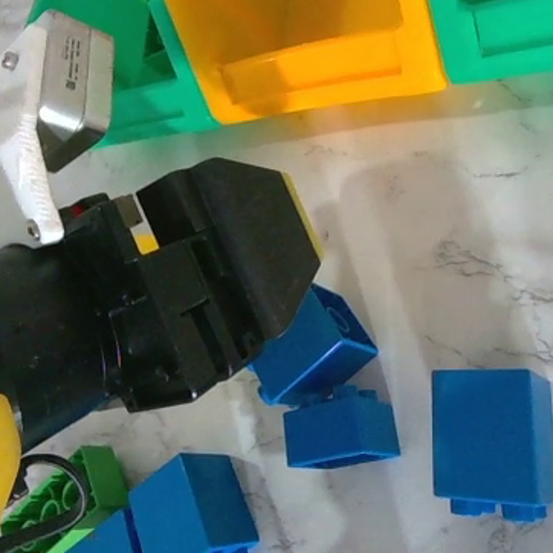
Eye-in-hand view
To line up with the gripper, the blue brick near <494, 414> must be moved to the left in this image.
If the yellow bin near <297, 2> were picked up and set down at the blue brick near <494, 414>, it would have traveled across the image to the right.
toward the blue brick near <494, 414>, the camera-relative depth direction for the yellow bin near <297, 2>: closer
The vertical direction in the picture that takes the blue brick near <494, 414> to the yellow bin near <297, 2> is up.
